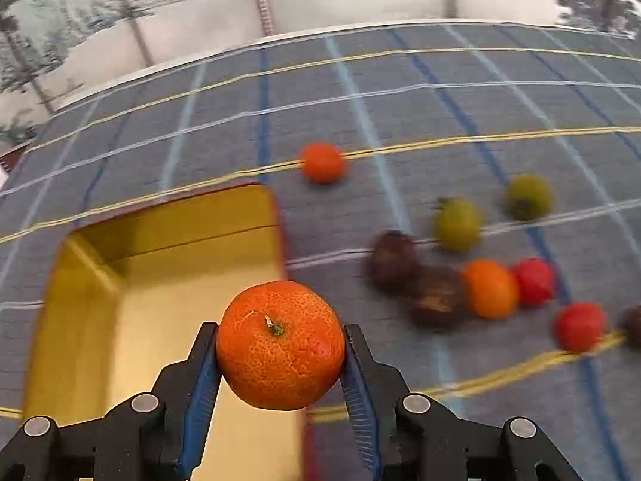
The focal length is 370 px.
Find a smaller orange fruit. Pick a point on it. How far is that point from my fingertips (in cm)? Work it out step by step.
Where the fingertips would meet: at (277, 333), depth ≈ 13.1 cm
Smaller orange fruit: at (321, 160), depth ≈ 28.4 cm
Forward = object depth - fingertip depth = 28.4 - 13.1 = 15.3 cm
Right of the fingertips ≈ 3.4 cm
Down from the fingertips ≈ -9.6 cm
Total distance = √(forward² + right² + down²) = √(15.3² + 3.4² + (-9.6)²) = 18.4 cm
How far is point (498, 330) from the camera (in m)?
0.192
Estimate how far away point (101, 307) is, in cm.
27.1
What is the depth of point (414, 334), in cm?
20.6
